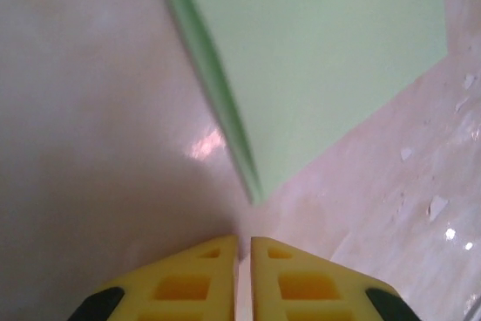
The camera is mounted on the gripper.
Q: Give me the in-plane correction for aiming the gripper at the green paper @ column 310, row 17.
1) right 0.018 m, up 0.058 m
2) right 0.018 m, down 0.058 m
A: 1
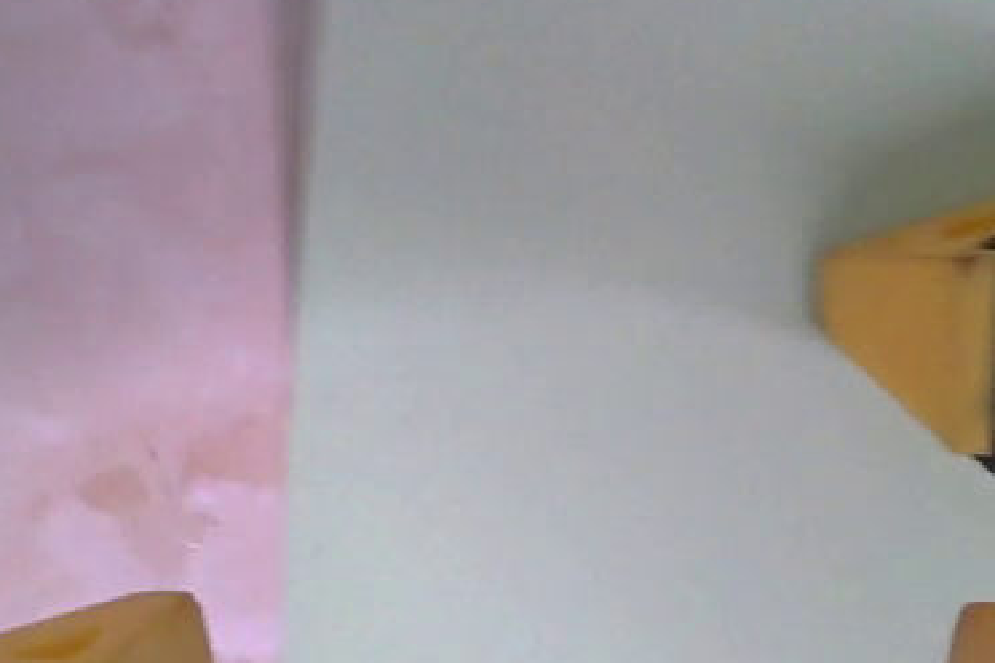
Q: Give me the in-plane correction for aiming the gripper at the paper @ column 675, row 33.
1) right 0.017 m, up 0.027 m
2) right 0.017 m, down 0.027 m
A: 1
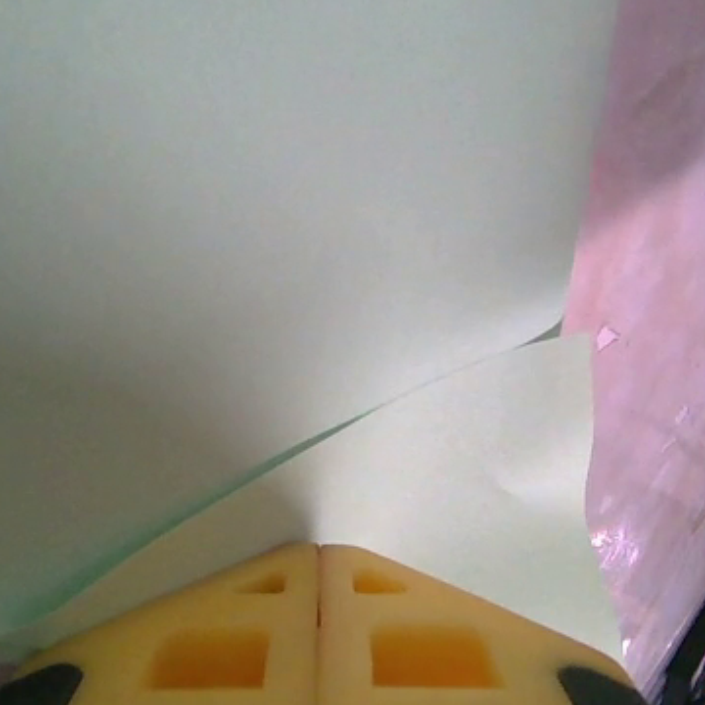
Q: Give me the in-plane correction for aiming the gripper at the paper @ column 202, row 122.
1) left 0.010 m, down 0.057 m
2) left 0.010 m, up 0.057 m
A: 2
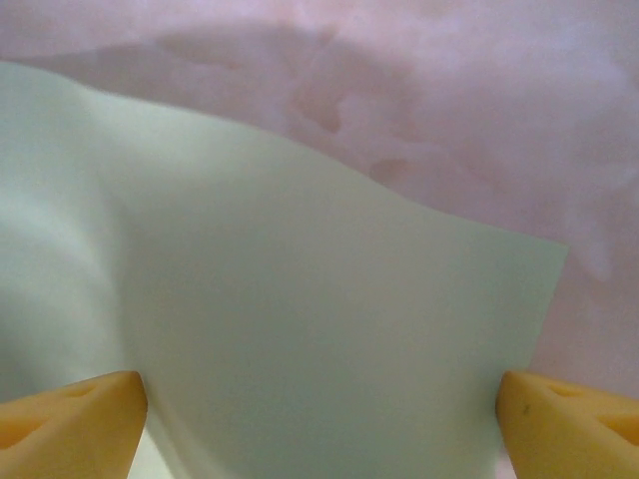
Q: Give me the in-plane correction for aiming the gripper at the paper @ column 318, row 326. (in metres)
A: left 0.001 m, up 0.010 m
